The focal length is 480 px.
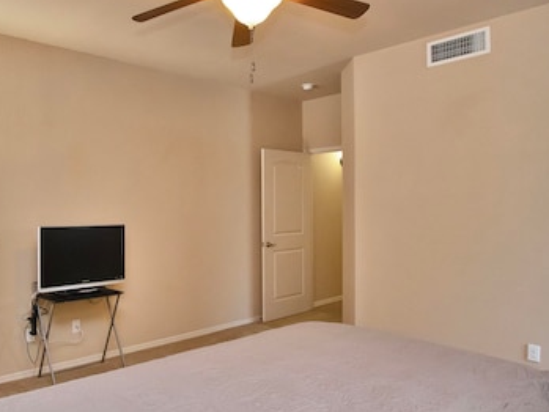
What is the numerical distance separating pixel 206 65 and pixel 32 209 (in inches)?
78.6

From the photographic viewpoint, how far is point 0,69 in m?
3.29

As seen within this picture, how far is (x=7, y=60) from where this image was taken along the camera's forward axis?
10.9ft

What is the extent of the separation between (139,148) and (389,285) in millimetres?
2453

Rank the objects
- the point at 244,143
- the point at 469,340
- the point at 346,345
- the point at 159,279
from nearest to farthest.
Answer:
the point at 346,345
the point at 469,340
the point at 159,279
the point at 244,143

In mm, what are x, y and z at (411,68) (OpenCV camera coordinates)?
(1029, -1074, 4002)

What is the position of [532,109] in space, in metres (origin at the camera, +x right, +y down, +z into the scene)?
(1.65, -0.63, 3.50)

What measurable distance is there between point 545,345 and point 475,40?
6.94 ft

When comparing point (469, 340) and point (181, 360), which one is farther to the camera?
point (469, 340)

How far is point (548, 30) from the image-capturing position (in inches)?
135

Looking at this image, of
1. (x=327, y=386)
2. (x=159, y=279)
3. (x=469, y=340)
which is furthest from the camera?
(x=159, y=279)

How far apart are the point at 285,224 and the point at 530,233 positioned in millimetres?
2587

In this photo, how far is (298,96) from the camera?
570cm

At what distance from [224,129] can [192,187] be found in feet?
2.45

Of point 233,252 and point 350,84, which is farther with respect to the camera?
point 233,252

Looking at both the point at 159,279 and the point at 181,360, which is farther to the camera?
the point at 159,279

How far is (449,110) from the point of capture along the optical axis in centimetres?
383

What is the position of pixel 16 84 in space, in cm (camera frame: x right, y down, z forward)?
(-197, -94, 338)

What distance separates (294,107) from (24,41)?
3.26 metres

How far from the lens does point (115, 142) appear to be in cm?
404

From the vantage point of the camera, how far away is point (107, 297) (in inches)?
150

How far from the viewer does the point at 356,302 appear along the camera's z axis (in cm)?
431

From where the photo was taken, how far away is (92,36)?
3431 millimetres
